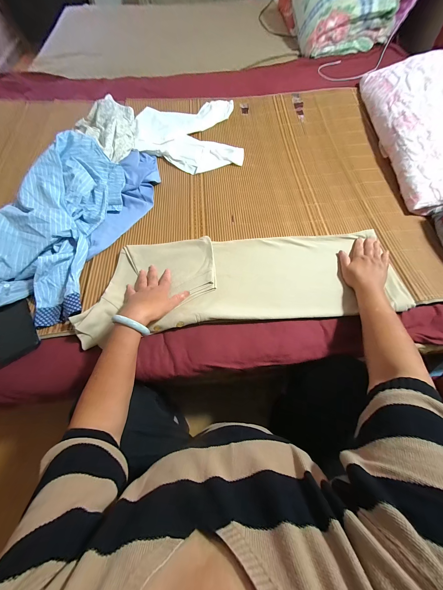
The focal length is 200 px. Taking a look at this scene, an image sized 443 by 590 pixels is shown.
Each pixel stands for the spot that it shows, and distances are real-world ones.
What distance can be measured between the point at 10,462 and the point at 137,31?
200.2 centimetres

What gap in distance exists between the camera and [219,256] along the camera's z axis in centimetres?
53.5

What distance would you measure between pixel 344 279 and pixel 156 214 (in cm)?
54.7

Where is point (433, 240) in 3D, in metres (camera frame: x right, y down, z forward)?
(0.597, -0.153, 0.574)

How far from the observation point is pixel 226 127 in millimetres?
798

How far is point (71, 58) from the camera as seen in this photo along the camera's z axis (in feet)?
3.30

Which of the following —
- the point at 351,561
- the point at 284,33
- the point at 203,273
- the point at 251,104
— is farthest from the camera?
the point at 284,33

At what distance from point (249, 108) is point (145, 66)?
729 mm

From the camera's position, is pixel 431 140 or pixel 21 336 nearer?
pixel 21 336

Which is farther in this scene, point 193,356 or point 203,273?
point 203,273

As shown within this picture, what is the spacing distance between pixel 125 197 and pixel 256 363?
1.922 ft

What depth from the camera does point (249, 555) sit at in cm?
17.0

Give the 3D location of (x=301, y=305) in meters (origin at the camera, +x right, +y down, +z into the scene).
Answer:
(0.189, 0.025, 0.482)

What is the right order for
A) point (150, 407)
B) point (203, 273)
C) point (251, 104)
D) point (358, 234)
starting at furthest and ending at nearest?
point (251, 104) → point (358, 234) → point (203, 273) → point (150, 407)

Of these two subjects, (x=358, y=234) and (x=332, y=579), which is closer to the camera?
(x=332, y=579)

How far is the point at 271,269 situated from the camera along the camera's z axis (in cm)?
52.1

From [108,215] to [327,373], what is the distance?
2.267 feet

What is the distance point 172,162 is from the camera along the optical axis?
704mm

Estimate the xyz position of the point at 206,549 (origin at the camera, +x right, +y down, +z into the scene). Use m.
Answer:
(-0.013, 0.228, 0.183)

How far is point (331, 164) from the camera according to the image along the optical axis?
0.71 metres

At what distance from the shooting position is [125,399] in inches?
14.45

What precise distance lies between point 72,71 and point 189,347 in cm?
154.6

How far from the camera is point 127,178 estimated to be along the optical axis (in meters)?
0.61
